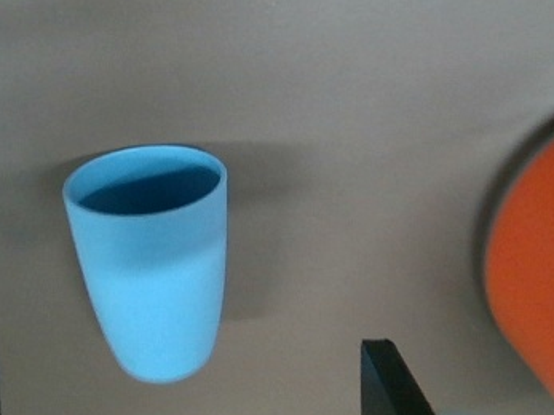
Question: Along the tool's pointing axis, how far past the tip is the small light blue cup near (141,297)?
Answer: About 4.4 in

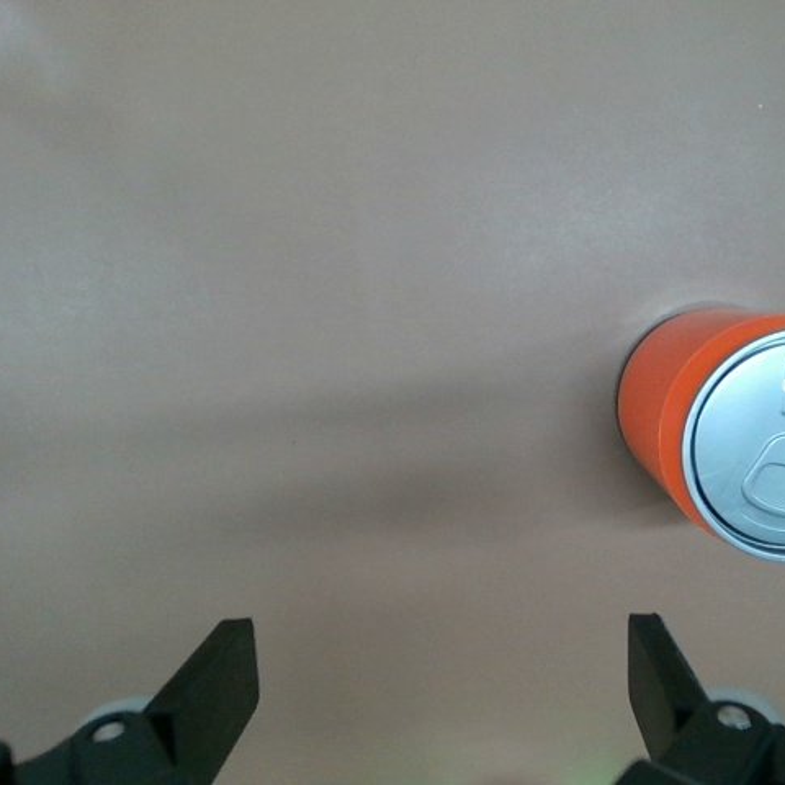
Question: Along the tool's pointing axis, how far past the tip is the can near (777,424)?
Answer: About 10.6 in

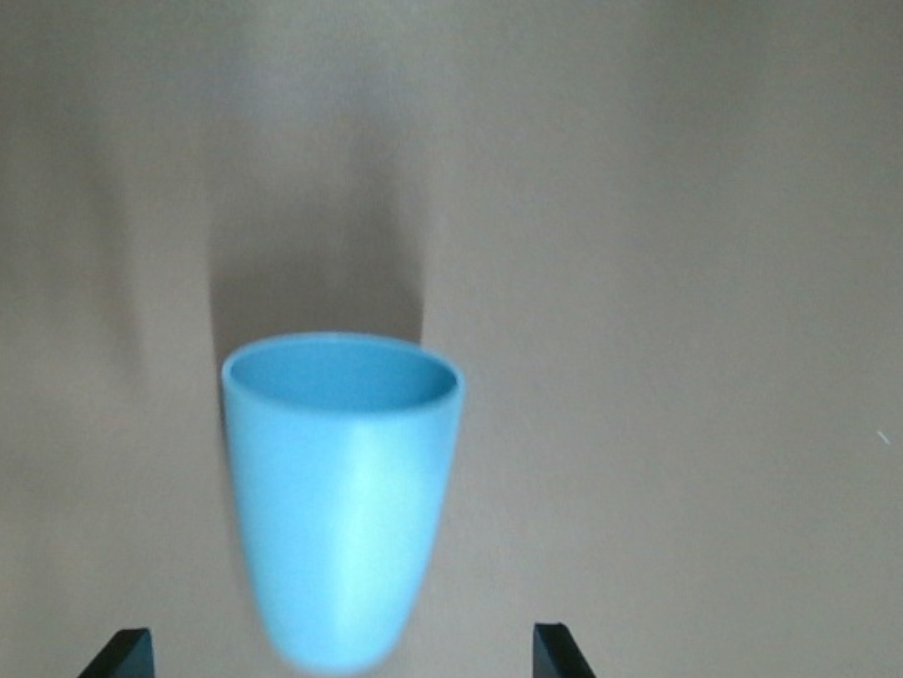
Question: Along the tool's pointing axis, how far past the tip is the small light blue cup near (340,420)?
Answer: About 1.3 in

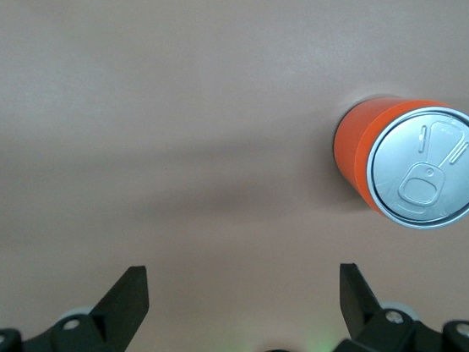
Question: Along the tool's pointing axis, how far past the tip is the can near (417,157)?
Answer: About 10.5 in

